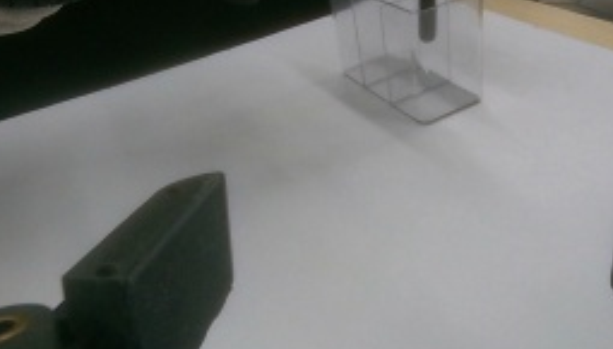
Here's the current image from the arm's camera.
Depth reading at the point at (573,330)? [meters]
In this image, the depth of the point at (573,330) is roughly 0.221 m.
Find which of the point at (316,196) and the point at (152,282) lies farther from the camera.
Of the two, the point at (316,196) and the point at (152,282), the farther is the point at (316,196).
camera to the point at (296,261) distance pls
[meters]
Seen from the camera, the point at (296,261) lies at a depth of 0.291 m.
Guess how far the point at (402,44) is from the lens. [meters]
The point at (402,44) is at a depth of 0.353 m.
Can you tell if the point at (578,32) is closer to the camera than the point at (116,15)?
Yes
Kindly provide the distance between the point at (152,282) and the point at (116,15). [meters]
From the point at (152,282) to the point at (116,15) it is 1.000 m.
